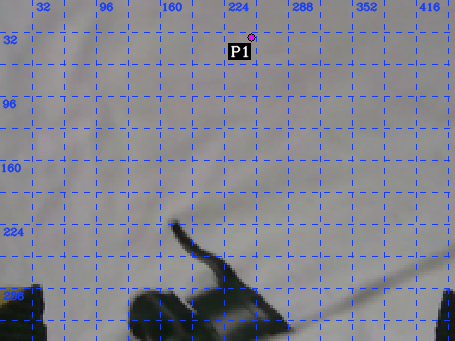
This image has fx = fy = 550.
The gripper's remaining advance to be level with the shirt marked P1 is 135 millimeters.
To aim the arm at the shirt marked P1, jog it 4 millimeters right and 6 millimeters up.
